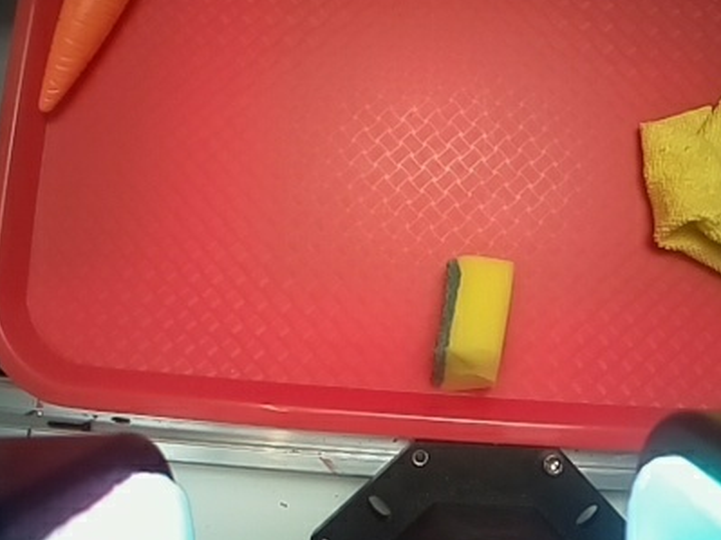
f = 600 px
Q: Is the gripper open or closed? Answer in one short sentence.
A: The gripper is open, with its two fingers spread wide apart.
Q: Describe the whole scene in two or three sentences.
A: A red tray with a woven surface pattern holds a yellow sponge with a dark scouring side, a yellow cloth at the right edge and an orange carrot at the top left. Two gripper fingers show at the bottom corners, with a black bracket and metal rail visible below the tray.
Q: does the red tray near (293,176) exceed 50 cm in distance from the camera
Yes or no?
A: no
Q: What's the range from the camera to the sponge near (477,322)? Measure in cm. No need to be exact.
A: 25 cm
Q: Distance of the red tray near (293,176) relative to the sponge near (477,322)? Measure in cm. No need to be exact.
A: 12 cm
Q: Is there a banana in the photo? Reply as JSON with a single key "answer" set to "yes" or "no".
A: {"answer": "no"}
